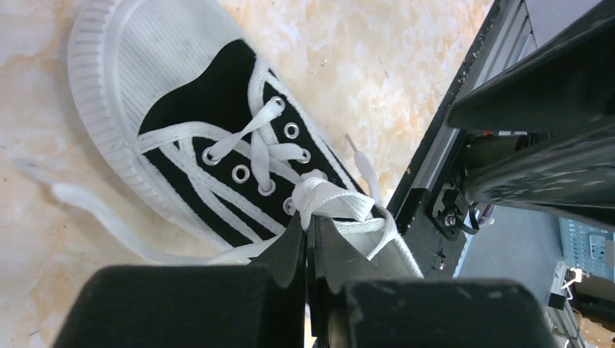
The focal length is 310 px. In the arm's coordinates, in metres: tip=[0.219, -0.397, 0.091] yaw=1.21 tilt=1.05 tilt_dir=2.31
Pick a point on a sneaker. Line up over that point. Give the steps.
Sneaker: at (204, 132)
Spot straight below the gripper: (312, 214)
Gap right in the image: about -0.042 m
Gap up in the image: about 0.039 m
Image right, in the arm's axes = (cos(yaw), sin(yaw)) = (cos(1.21), sin(1.21)) = (0.353, 0.936)
Image up, in the arm's axes = (-sin(yaw), cos(yaw)) = (-0.936, 0.353)
Move = gap right * image right + gap up * image up = -0.042 * (0.353, 0.936) + 0.039 * (-0.936, 0.353) = (-0.051, -0.026) m
Target = tip + move = (0.219, -0.397) + (-0.051, -0.026) = (0.168, -0.423) m
Length of the move = sqrt((-0.051)^2 + (-0.026)^2) = 0.057 m
Lined up before moving (within 0.02 m)? 0.057 >= 0.02, so no
